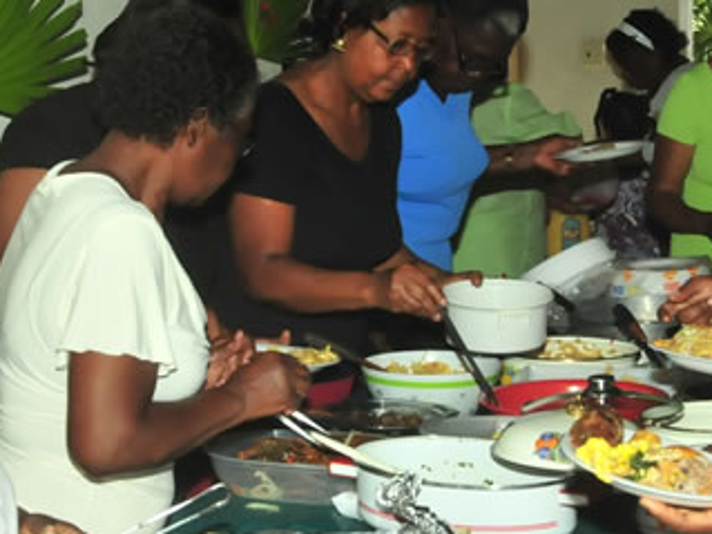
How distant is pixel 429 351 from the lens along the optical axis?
322 cm

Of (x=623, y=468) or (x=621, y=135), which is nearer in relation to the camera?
(x=623, y=468)

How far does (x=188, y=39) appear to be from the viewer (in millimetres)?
2446

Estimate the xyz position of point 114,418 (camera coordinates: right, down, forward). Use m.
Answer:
(-0.34, 0.21, 2.25)

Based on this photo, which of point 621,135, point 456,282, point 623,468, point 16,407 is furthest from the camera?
point 621,135

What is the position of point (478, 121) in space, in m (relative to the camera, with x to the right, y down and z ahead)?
(0.40, -0.47, 5.17)

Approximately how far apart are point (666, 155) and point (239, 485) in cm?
219

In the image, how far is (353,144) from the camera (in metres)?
3.62

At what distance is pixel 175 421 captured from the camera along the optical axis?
2.37 m

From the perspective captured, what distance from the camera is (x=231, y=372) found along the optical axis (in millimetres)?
2700

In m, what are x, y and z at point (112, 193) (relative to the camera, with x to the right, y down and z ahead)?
(-0.35, -0.11, 2.33)

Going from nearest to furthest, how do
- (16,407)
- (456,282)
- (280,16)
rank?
(16,407)
(456,282)
(280,16)

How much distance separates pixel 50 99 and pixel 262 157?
485 mm

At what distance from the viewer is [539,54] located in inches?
394

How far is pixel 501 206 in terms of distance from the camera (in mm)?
5069

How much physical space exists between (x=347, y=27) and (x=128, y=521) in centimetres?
140

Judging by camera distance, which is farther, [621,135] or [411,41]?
[621,135]

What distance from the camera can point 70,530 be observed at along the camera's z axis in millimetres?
1991

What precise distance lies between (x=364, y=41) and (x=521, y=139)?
181 cm

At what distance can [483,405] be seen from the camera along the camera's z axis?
3064 mm

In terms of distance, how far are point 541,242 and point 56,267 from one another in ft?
10.9

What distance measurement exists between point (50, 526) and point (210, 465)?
3.12ft

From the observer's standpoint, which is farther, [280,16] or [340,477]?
[280,16]
